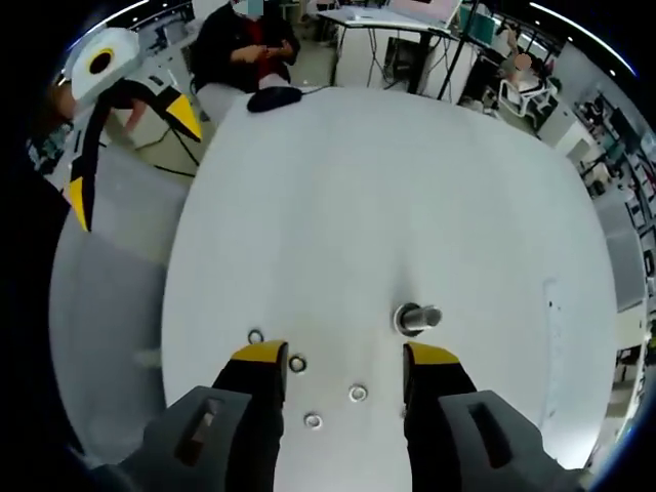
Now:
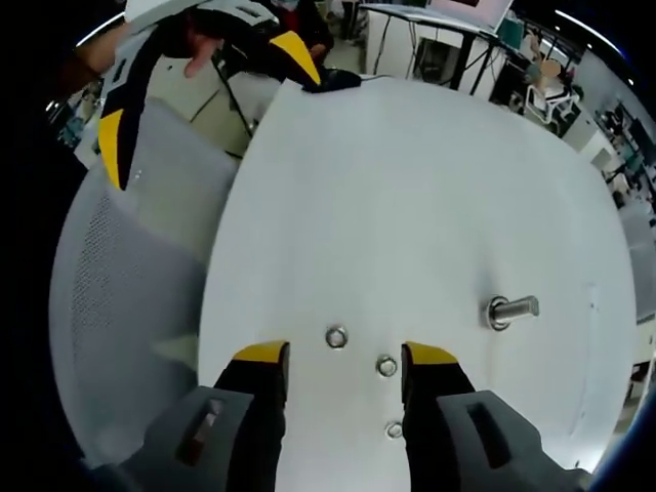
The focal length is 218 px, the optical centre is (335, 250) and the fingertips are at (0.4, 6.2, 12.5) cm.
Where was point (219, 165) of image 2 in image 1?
[170, 190]
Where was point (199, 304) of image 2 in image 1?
[162, 313]
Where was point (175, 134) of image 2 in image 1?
[129, 170]
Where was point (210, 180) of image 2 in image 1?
[165, 204]
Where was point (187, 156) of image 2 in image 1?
[142, 186]
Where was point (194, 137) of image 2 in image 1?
[145, 170]
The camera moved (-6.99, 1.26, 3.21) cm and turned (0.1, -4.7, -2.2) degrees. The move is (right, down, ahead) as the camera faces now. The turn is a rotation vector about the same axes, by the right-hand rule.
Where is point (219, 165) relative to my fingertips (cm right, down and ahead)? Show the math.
Same point in image 1: (170, 190)
Lens distortion: too large to triangulate
Estimated depth ≈ 23.7 cm
Right of the camera ≈ -15.0 cm
Down from the camera ≈ -11.0 cm
From the fingertips = (right, down, depth) − fingertips = (-15.0, -11.0, 23.7) − (0.4, 6.2, 12.5) = (-15.4, -17.2, 11.2) cm
If I closed now, would that point be between the fingertips? no
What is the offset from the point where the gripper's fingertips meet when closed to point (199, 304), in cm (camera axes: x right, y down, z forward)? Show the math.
Same point in image 1: (162, 313)
Lens distortion: too large to triangulate
Estimated depth ≈ 20.5 cm
Right of the camera ≈ -15.4 cm
Down from the camera ≈ 6.1 cm
From the fingertips = (right, down, depth) − fingertips = (-15.4, 6.1, 20.5) − (0.4, 6.2, 12.5) = (-15.8, -0.1, 8.0) cm
If I closed now, would that point be between the fingertips? no
